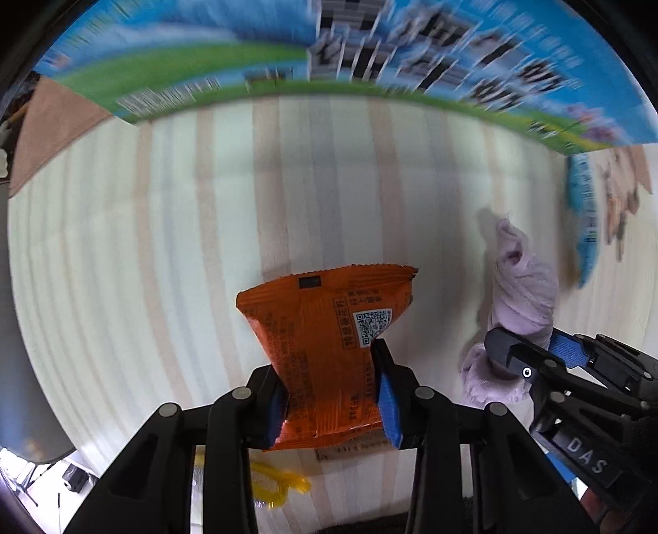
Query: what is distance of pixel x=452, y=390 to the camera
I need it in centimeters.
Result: 15.5
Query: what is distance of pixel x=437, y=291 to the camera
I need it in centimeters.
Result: 13.5
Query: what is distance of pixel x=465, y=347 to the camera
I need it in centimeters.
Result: 14.8
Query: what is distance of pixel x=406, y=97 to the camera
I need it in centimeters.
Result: 11.1
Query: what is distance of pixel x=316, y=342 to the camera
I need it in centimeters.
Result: 9.0
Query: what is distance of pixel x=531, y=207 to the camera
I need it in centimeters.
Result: 13.3
